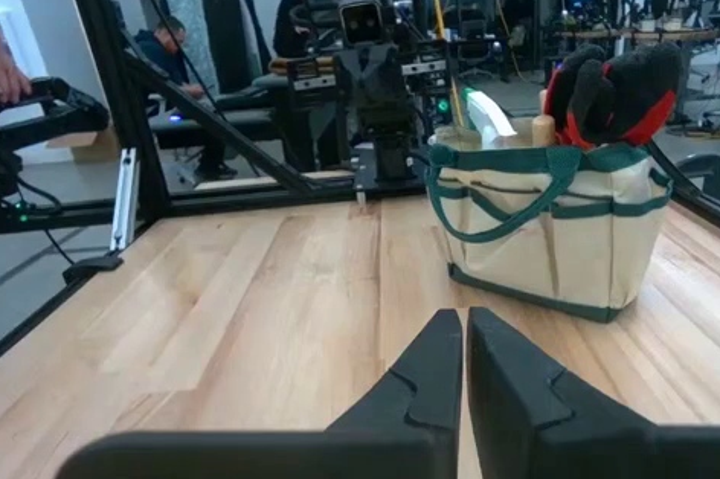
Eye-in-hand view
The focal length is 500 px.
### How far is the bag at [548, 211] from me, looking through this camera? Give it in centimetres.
37.9cm

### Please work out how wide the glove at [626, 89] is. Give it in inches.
2.8in

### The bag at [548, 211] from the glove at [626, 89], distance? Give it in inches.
4.0in

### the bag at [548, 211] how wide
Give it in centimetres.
17.2cm

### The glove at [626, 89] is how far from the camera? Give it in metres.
0.339m

